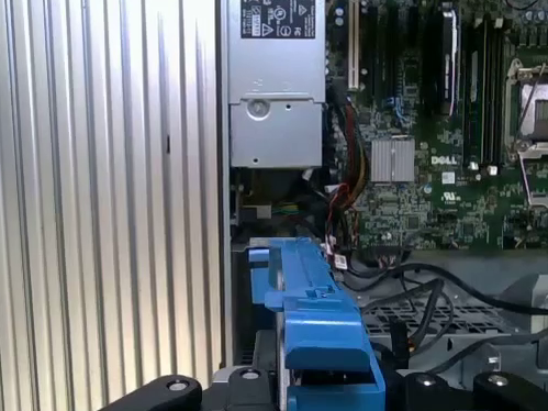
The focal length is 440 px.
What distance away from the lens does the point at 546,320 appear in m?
0.375

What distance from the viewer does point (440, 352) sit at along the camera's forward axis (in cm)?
37.8

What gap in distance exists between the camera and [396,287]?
1.530ft

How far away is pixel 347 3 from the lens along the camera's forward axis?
1.442ft

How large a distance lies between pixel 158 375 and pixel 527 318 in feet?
1.267

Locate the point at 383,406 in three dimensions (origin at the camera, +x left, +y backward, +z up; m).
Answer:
(-0.026, -0.103, -0.048)

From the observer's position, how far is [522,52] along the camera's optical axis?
444 millimetres

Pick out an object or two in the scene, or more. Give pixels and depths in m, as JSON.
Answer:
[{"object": "bracket", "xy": [323, 358], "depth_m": 0.104}, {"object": "power supply", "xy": [276, 58], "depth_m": 0.299}, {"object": "motherboard", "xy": [472, 113], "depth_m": 0.445}]

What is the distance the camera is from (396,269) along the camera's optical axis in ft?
1.504

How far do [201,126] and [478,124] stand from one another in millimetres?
290

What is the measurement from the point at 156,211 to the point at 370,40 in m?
0.289

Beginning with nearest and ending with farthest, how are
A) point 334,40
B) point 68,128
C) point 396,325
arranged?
point 396,325 < point 334,40 < point 68,128

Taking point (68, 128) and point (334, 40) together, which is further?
point (68, 128)

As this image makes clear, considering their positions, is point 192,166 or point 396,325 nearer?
point 396,325

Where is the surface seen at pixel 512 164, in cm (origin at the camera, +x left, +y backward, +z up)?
(-24.8, -45.1, 4.3)

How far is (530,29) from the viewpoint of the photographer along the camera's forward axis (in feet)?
1.451

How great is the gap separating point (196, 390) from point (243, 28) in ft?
0.831

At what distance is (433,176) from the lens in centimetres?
45.2
